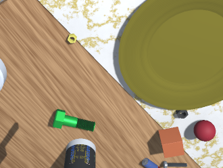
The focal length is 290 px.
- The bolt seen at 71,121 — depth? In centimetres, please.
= 53.1
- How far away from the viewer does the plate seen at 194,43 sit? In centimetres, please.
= 46.3
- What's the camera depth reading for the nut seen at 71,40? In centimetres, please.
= 45.3
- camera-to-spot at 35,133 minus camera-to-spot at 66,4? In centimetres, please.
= 15.7
